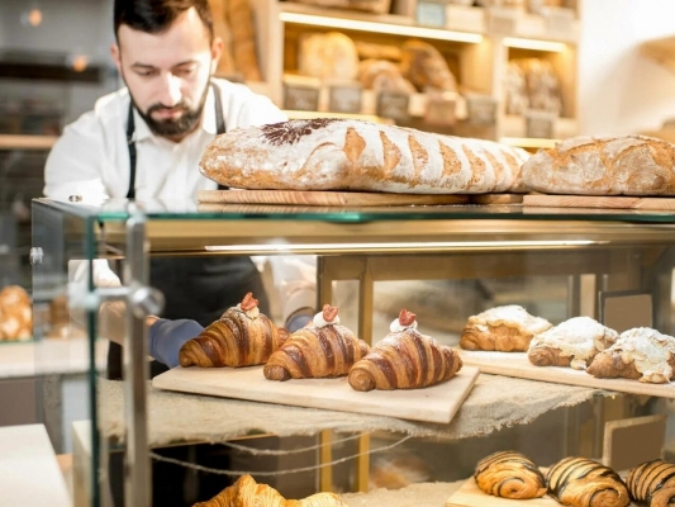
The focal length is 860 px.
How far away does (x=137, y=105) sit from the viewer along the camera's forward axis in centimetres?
288

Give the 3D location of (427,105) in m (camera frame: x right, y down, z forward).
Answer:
(0.36, -0.58, 3.39)

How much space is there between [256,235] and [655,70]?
12.0 feet

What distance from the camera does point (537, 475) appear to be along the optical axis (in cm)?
158

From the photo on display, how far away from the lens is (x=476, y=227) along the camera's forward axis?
1171 millimetres

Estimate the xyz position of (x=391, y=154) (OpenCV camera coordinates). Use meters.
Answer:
(0.09, -0.16, 1.36)

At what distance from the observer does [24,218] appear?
3129mm

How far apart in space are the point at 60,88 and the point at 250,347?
2.03 meters

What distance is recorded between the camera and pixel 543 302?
1.70 meters

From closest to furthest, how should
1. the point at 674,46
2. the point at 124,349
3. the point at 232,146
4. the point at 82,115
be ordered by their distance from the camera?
the point at 124,349 → the point at 232,146 → the point at 82,115 → the point at 674,46

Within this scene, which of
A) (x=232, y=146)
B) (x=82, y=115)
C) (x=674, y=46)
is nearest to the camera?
(x=232, y=146)

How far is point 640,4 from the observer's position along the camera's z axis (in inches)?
161

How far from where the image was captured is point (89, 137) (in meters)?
2.89

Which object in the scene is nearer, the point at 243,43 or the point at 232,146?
the point at 232,146

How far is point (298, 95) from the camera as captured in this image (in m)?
3.10

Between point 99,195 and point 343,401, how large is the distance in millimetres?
1656

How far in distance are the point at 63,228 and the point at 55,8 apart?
226 cm

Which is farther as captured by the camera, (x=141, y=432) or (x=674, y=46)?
(x=674, y=46)

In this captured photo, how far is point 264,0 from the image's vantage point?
308 centimetres

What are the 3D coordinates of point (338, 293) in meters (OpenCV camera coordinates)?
(0.00, 0.07, 1.54)

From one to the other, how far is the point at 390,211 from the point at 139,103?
197 cm

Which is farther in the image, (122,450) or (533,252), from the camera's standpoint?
(533,252)

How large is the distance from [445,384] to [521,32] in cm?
254
